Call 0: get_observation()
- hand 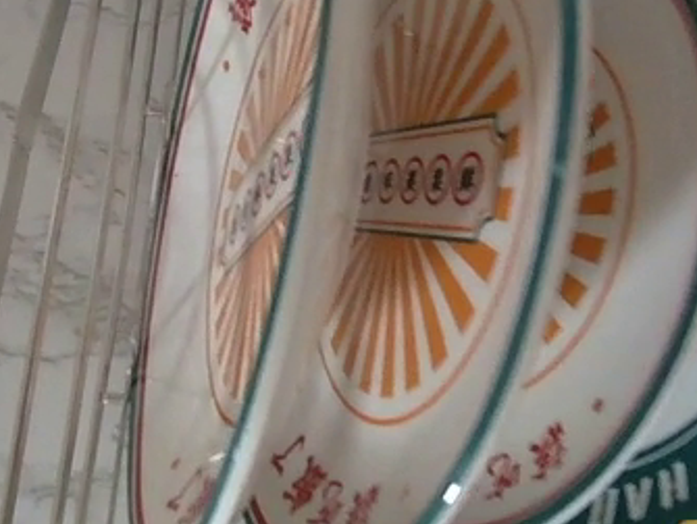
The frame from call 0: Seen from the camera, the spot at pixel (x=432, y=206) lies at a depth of 198 millimeters.
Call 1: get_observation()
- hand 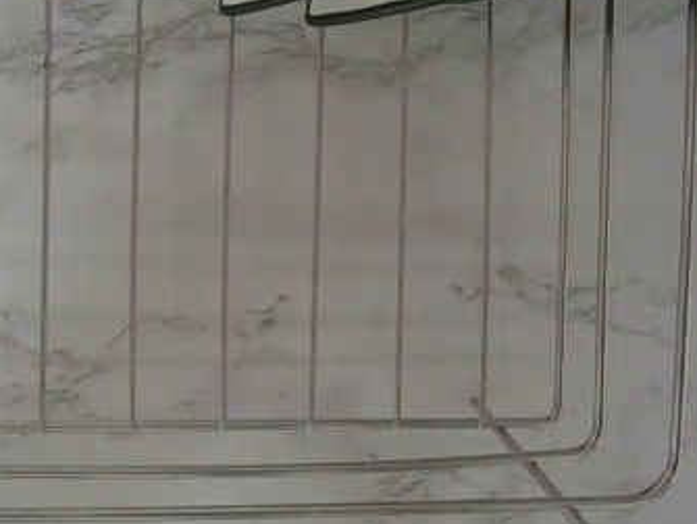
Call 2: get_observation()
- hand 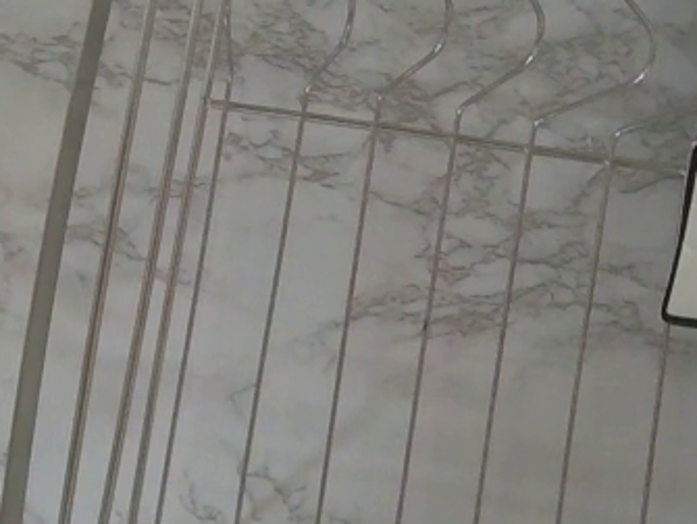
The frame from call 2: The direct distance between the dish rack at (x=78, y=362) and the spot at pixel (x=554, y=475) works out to 203 millimeters.
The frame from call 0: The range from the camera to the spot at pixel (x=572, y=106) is 127 millimeters.
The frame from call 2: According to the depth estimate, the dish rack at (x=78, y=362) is 343 millimeters from the camera.
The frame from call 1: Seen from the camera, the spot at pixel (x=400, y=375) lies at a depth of 309 millimeters.
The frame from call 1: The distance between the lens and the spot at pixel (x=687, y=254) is 329 millimeters.
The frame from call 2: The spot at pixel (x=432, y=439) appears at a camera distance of 340 millimeters.
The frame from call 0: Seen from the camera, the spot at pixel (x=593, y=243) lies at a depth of 203 millimeters.
